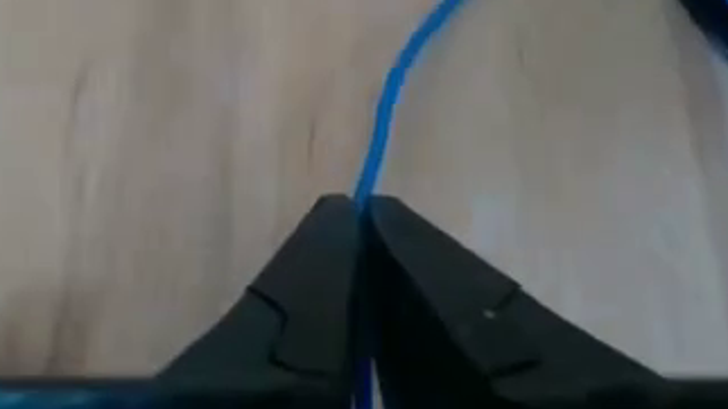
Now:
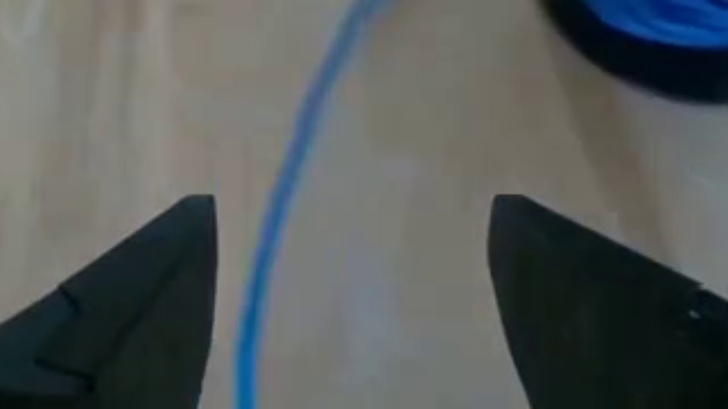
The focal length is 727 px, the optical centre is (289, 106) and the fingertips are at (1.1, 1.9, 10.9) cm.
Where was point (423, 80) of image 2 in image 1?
[550, 23]
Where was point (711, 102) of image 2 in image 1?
out of view
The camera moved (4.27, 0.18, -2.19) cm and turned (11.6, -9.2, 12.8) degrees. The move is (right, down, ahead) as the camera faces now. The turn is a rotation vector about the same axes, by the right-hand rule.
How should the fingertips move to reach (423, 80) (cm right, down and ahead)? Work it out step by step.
Match in image 1: (550, 23)
Lens distortion: small
With the camera's turn undone = (550, 23) rotated by (-11.6, 9.2, -12.8) degrees = (676, 96)
Shift in x = 676 − 423 = 253 px
Pixels from centre = 676 − 289 = 387 px
Depth = (focal length × move right − pixels from centre × move ahead) ÷ shift = (727 × 4.27 − 387 × (-2.19)) ÷ 253 = (3104.29 − (-847.53)) ÷ 253 = 3951.82 ÷ 253 = 15.6 cm
Right of the camera = (x − centre x) × depth ÷ focal length = (423 − 289) × 15.6 ÷ 727 = 2.9 cm
Down from the camera = (y − centre y) × depth ÷ focal length = (80 − 106) × 15.6 ÷ 727 = -0.6 cm
From the fingertips = (right, down, depth) − fingertips = (2.9, -0.6, 15.6) − (1.1, 1.9, 10.9) = (1.8, -2.5, 4.7) cm
Would closing now pinch that exact spot? no
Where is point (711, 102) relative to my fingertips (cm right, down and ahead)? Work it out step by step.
Match in image 1: out of view, so can't triangulate
Depth ≈ 16.3 cm
Right of the camera = (x − centre x) × depth ÷ focal length = (711 − 289) × 16.3 ÷ 727 = 9.5 cm
Down from the camera = (y − centre y) × depth ÷ focal length = (102 − 106) × 16.3 ÷ 727 = -0.1 cm
From the fingertips = (right, down, depth) − fingertips = (9.5, -0.1, 16.3) − (1.1, 1.9, 10.9) = (8.4, -2.0, 5.4) cm
Would closing now pinch that exact spot? no
